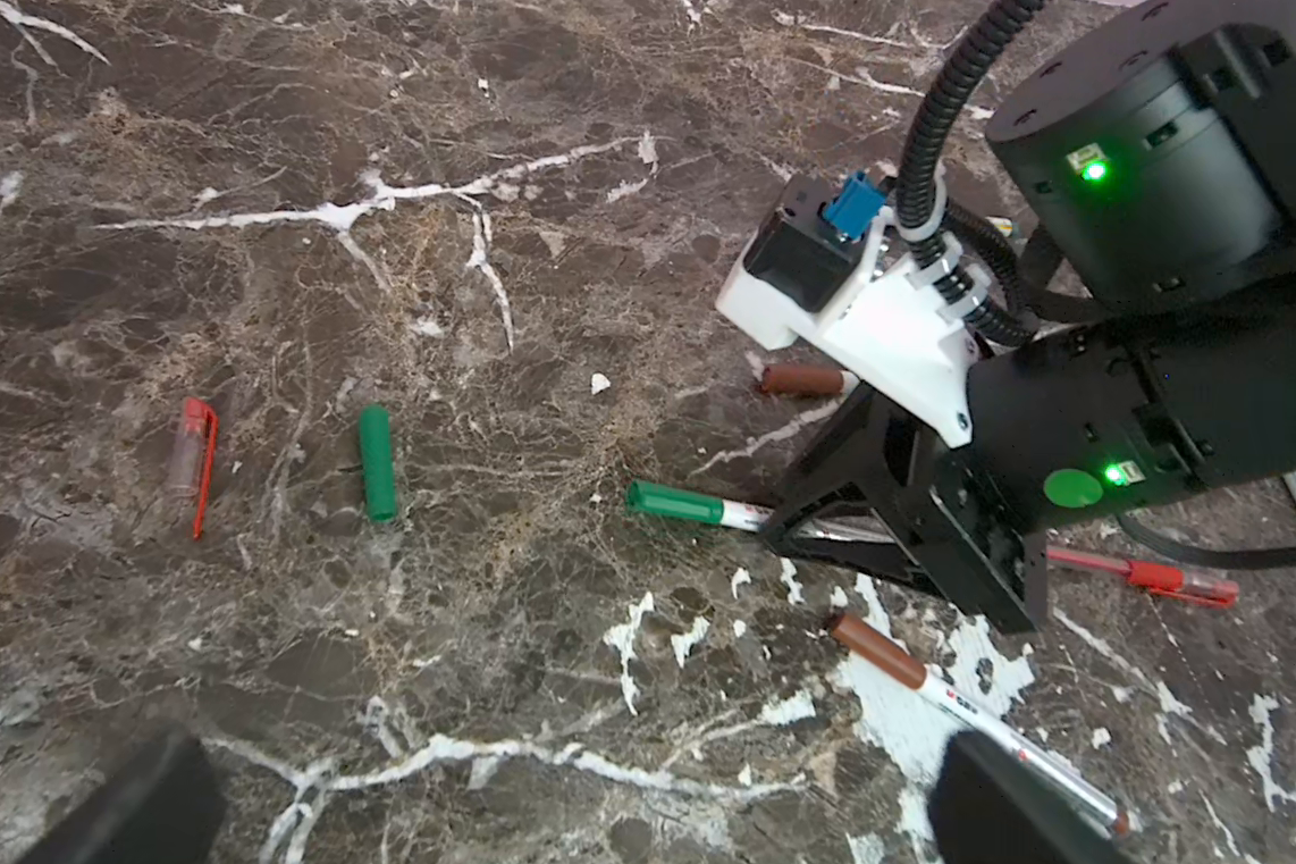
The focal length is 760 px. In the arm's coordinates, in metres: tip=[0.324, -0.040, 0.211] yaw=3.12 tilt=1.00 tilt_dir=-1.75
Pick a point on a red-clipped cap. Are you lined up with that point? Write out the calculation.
Red-clipped cap: pixel (195, 472)
Spot straight below the gripper: (415, 794)
Gap right in the picture ≈ -0.092 m
Gap up in the picture ≈ 0.101 m
Picture right, in the arm's axes = (cos(yaw), sin(yaw)) = (cos(3.12), sin(3.12)) = (-1.000, 0.022)
Picture up, in the arm's axes = (-sin(yaw), cos(yaw)) = (-0.022, -1.000)
Move = gap right × picture right + gap up × picture up = -0.092 × (-1.000, 0.022) + 0.101 × (-0.022, -1.000) = (0.090, -0.103) m
Target = tip + move = (0.324, -0.040) + (0.090, -0.103) = (0.414, -0.143) m
Distance to move = √(0.090² + (-0.103)²) = 0.137 m
Lined up (within 0.02 m)? 0.137 ≥ 0.02, so no
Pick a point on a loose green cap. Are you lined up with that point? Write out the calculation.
Loose green cap: pixel (378, 466)
Spot straight below the gripper: (415, 794)
Gap right in the picture ≈ -0.025 m
Gap up in the picture ≈ 0.106 m
Picture right, in the arm's axes = (cos(yaw), sin(yaw)) = (cos(3.12), sin(3.12)) = (-1.000, 0.022)
Picture up, in the arm's axes = (-sin(yaw), cos(yaw)) = (-0.022, -1.000)
Move = gap right × picture right + gap up × picture up = -0.025 × (-1.000, 0.022) + 0.106 × (-0.022, -1.000) = (0.023, -0.107) m
Target = tip + move = (0.324, -0.040) + (0.023, -0.107) = (0.347, -0.147) m
Distance to move = √(0.023² + (-0.107)²) = 0.109 m
Lined up (within 0.02 m)? 0.109 ≥ 0.02, so no
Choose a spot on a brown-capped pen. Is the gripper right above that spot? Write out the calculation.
Brown-capped pen: pixel (880, 648)
Spot straight below the gripper: (415, 794)
Gap right in the picture ≈ 0.189 m
Gap up in the picture ≈ 0.049 m
Picture right, in the arm's axes = (cos(yaw), sin(yaw)) = (cos(3.12), sin(3.12)) = (-1.000, 0.022)
Picture up, in the arm's axes = (-sin(yaw), cos(yaw)) = (-0.022, -1.000)
Move = gap right × picture right + gap up × picture up = 0.189 × (-1.000, 0.022) + 0.049 × (-0.022, -1.000) = (-0.190, -0.045) m
Target = tip + move = (0.324, -0.040) + (-0.190, -0.045) = (0.134, -0.085) m
Distance to move = √((-0.190)² + (-0.045)²) = 0.195 m
Lined up (within 0.02 m)? 0.195 ≥ 0.02, so no
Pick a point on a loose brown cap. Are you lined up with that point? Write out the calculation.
Loose brown cap: pixel (804, 378)
Spot straight below the gripper: (415, 794)
Gap right in the picture ≈ 0.171 m
Gap up in the picture ≈ 0.166 m
Picture right, in the arm's axes = (cos(yaw), sin(yaw)) = (cos(3.12), sin(3.12)) = (-1.000, 0.022)
Picture up, in the arm's axes = (-sin(yaw), cos(yaw)) = (-0.022, -1.000)
Move = gap right × picture right + gap up × picture up = 0.171 × (-1.000, 0.022) + 0.166 × (-0.022, -1.000) = (-0.175, -0.162) m
Target = tip + move = (0.324, -0.040) + (-0.175, -0.162) = (0.149, -0.202) m
Distance to move = √((-0.175)² + (-0.162)²) = 0.238 m
Lined up (within 0.02 m)? 0.238 ≥ 0.02, so no
